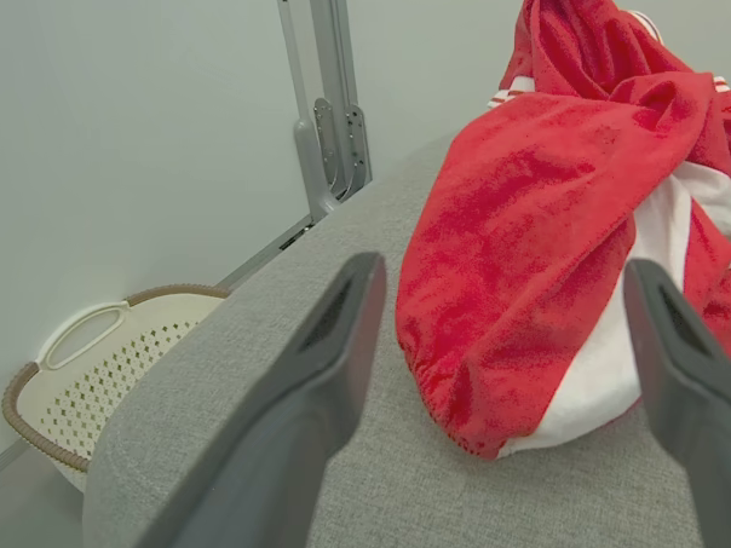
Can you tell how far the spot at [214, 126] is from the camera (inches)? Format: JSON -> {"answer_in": 32.0}
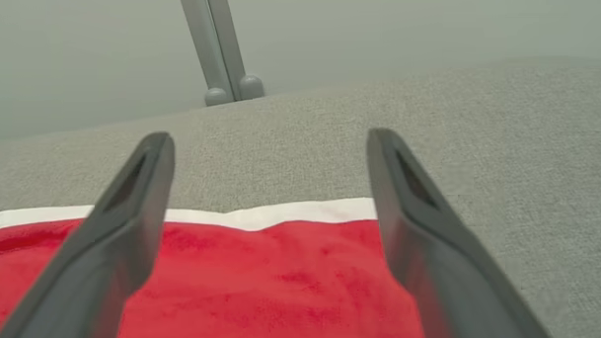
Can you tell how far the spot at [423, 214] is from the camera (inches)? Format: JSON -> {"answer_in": 3.3}
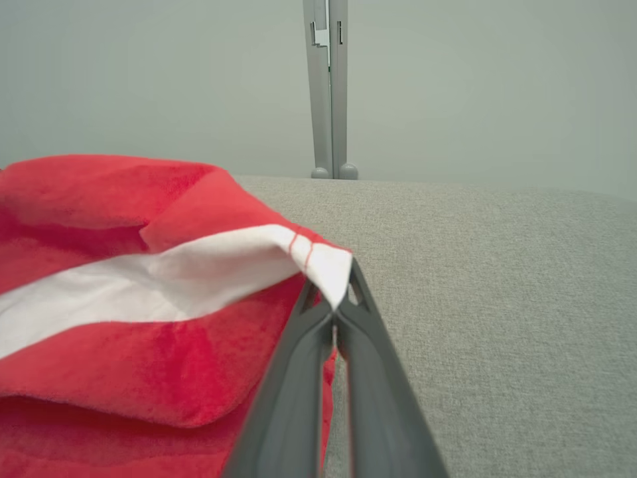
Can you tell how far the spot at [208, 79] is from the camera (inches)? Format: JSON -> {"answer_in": 23.9}
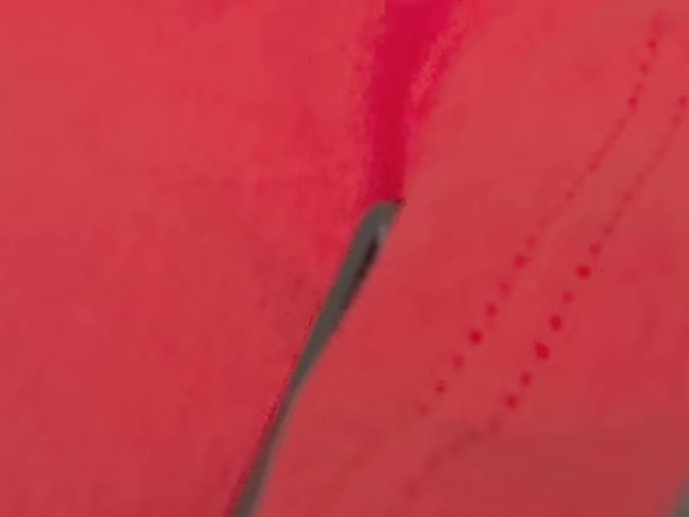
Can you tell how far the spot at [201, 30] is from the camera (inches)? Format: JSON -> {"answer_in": 4.7}
